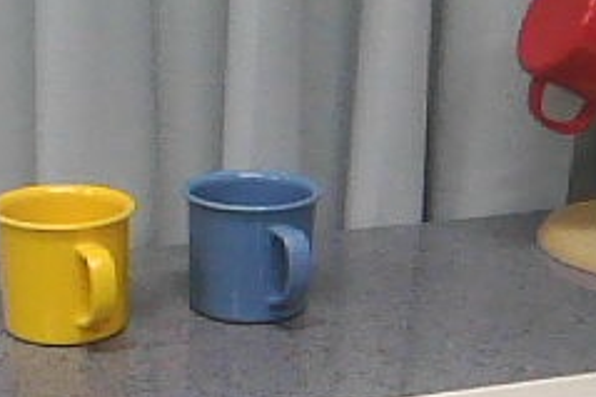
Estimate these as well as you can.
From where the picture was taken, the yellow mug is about 617 mm away.
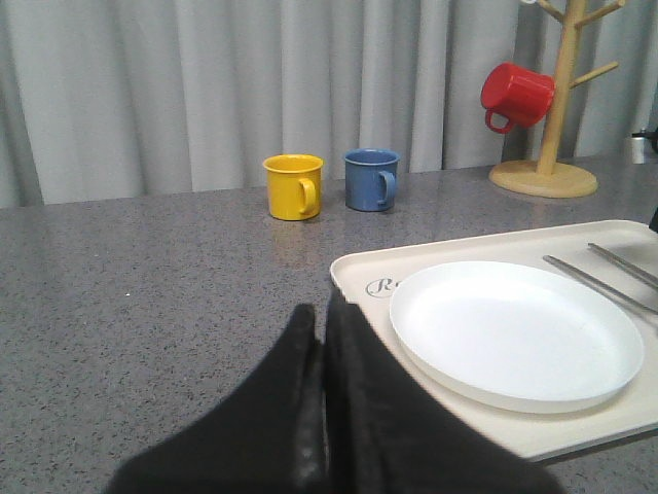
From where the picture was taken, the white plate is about 401 mm away.
